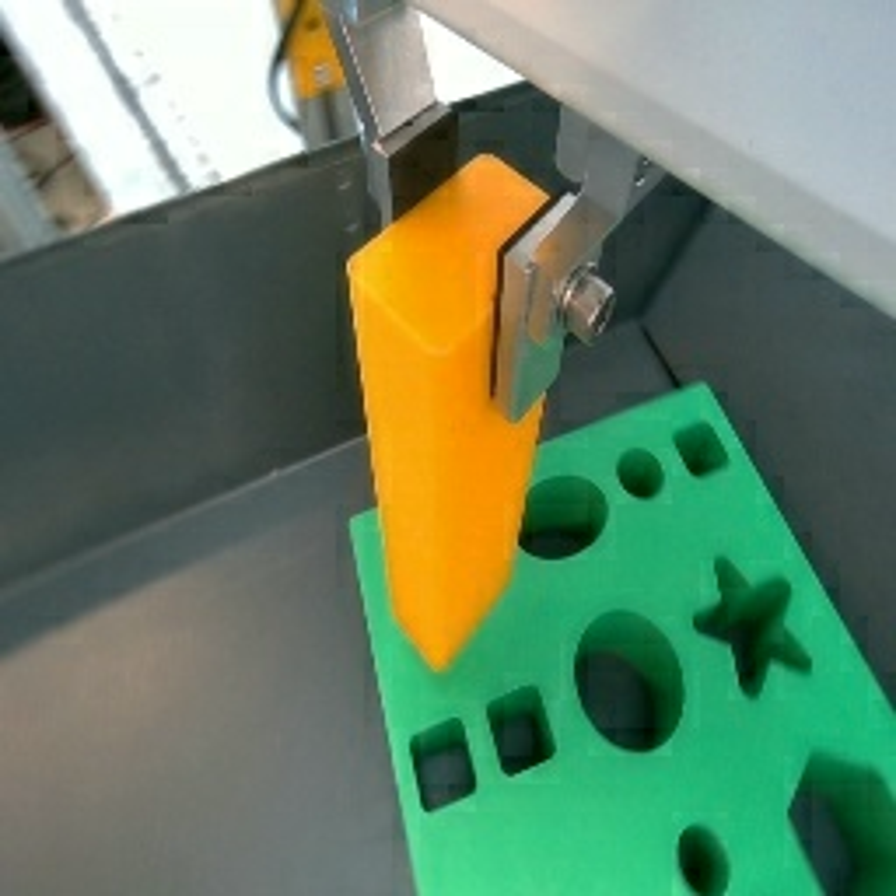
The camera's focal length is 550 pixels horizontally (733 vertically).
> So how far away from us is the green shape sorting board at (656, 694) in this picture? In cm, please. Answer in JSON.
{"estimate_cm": 30.0}
